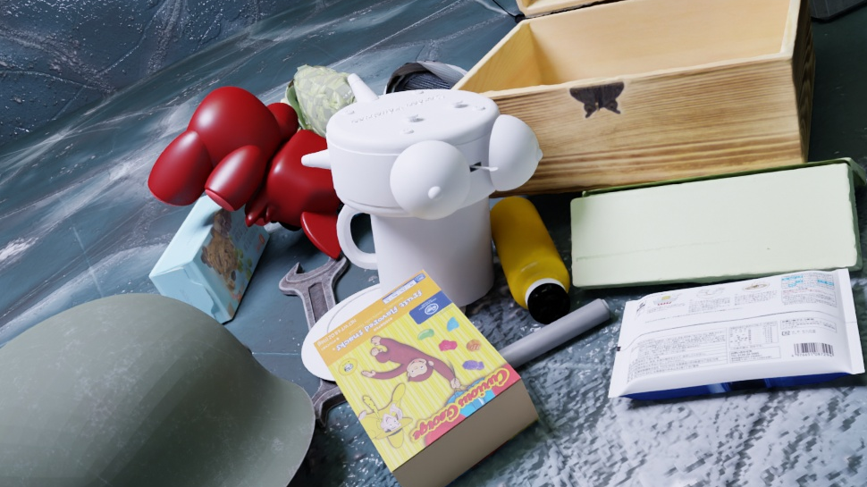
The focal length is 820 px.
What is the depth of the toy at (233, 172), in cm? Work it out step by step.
Opposite edges: (147, 183), (339, 246)
Physical size ≈ 20.4 cm
Size in the image = √((339 − 147)² + (246 − 183)²) = 202 px
Distance from the camera = focal length × physical size ÷ size in the image = 820 × 20.4 ÷ 202 = 82.8 cm
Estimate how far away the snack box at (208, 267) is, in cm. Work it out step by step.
Opposite edges: (239, 210), (192, 306)
Physical size ≈ 11.0 cm
Size in the image = √((239 − 192)² + (306 − 210)²) = 107 px
Distance from the camera = focal length × physical size ÷ size in the image = 820 × 11.0 ÷ 107 = 84.3 cm
